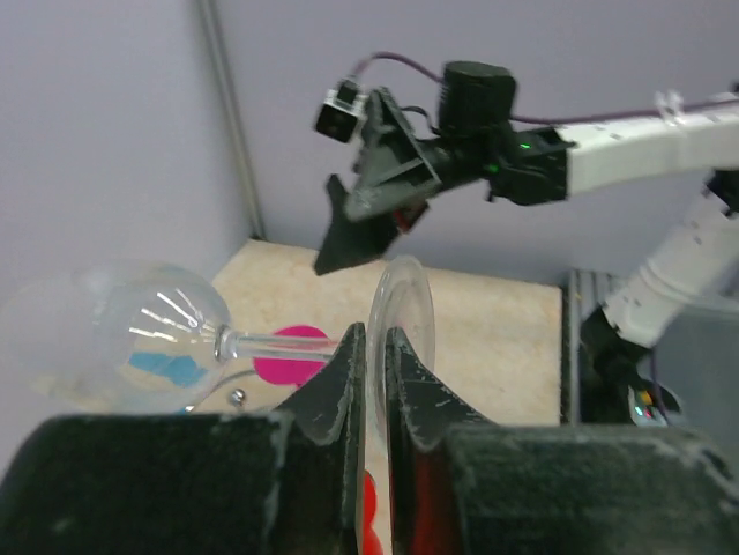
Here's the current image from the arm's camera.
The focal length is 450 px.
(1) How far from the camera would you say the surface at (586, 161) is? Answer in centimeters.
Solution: 42.6cm
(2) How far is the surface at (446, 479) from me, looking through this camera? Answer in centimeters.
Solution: 3.2cm
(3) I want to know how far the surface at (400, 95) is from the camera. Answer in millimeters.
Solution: 819mm
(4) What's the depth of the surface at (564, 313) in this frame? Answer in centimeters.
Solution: 84.3cm
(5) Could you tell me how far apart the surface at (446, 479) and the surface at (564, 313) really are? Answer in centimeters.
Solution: 88.4cm
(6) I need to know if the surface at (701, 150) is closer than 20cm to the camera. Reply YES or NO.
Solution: NO
